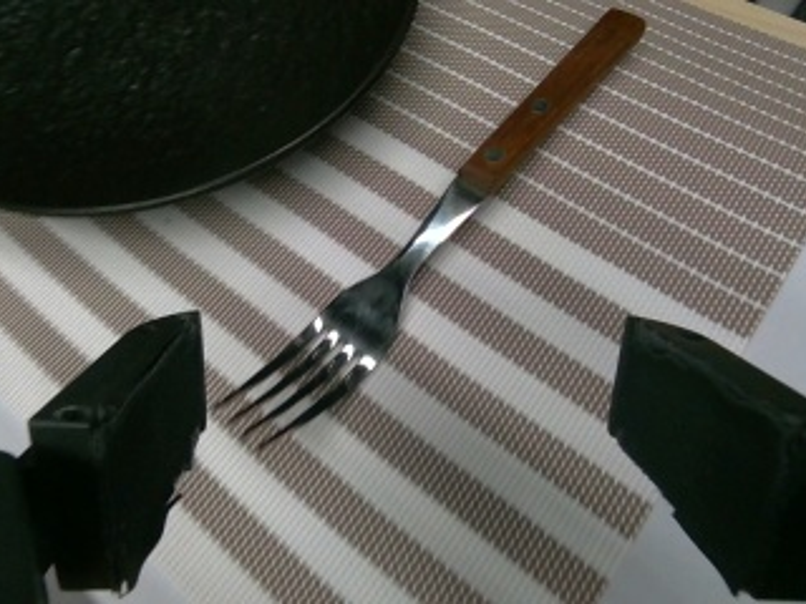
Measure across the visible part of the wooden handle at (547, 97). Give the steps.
Actual span ≈ 1.5 cm
Opposite edges: (536, 86), (565, 114)
Apparent span = sqrt((565 - 536)^2 + (114 - 86)^2) = 40 px
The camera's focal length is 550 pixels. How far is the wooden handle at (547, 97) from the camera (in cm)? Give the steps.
Distance = focal length * actual span / apparent span = 550 * 1.5 / 40 = 20.6 cm
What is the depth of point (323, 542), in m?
0.146
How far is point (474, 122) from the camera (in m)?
0.198
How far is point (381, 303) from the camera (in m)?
0.170
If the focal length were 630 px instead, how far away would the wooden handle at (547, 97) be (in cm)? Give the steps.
Distance = focal length * actual span / apparent span = 630 * 1.5 / 40 = 23.6 cm
